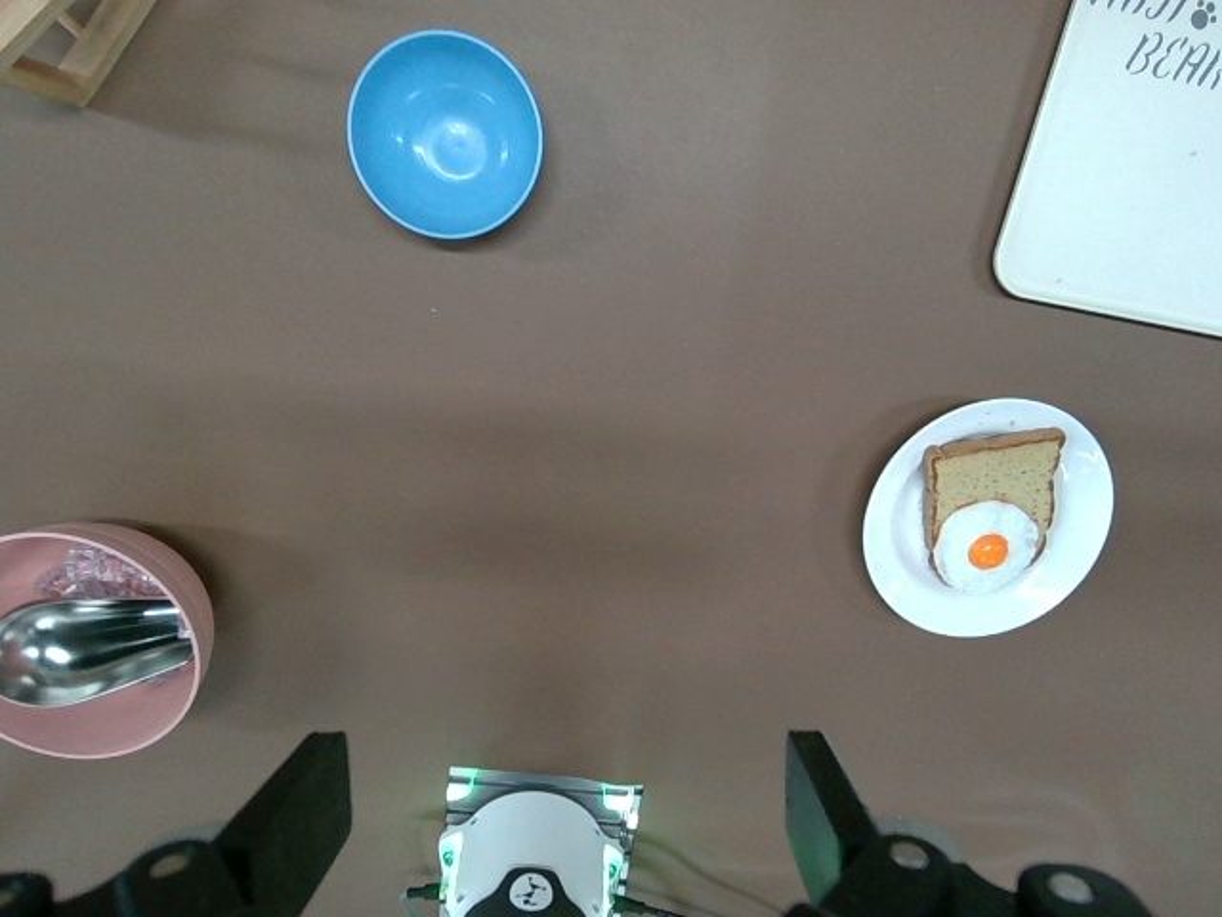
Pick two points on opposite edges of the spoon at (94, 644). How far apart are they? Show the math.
Actual size ≈ 8.0 cm
Endpoints: (93, 601), (97, 696)
Size in the image = √((97 - 93)² + (696 - 601)²) = 95 px
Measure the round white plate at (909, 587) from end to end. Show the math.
Actual size ≈ 22.5 cm
Endpoints: (895, 611), (1081, 424)
Size in the image = √((1081 - 895)² + (611 - 424)²) = 264 px
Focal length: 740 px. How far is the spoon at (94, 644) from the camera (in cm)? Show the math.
Depth = focal length × actual size / size in the image = 740 × 8.0 / 95 = 62.3 cm
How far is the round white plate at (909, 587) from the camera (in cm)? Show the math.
Depth = focal length × actual size / size in the image = 740 × 22.5 / 264 = 63.1 cm
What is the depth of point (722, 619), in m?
0.694
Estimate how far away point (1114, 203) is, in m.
0.598
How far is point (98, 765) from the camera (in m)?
0.706
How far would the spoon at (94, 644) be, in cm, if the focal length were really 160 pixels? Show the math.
Depth = focal length × actual size / size in the image = 160 × 8.0 / 95 = 13.5 cm
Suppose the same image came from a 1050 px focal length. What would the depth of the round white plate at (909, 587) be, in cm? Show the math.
Depth = focal length × actual size / size in the image = 1050 × 22.5 / 264 = 89.5 cm
